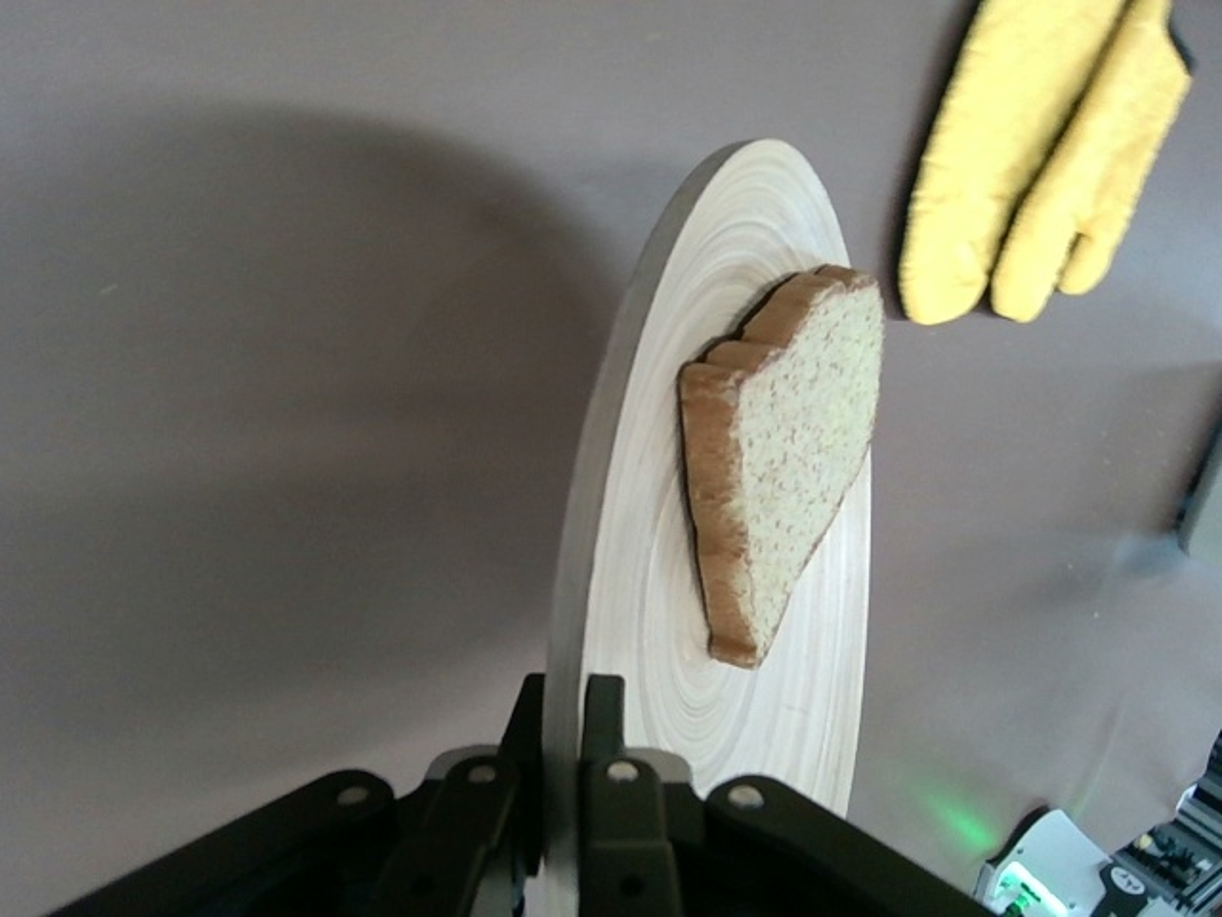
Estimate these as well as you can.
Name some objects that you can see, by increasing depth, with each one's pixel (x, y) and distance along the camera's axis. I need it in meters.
- bread slice: [779, 415]; 0.239 m
- yellow oven mitt: [1022, 69]; 0.455 m
- yellow oven mitt: [1066, 232]; 0.523 m

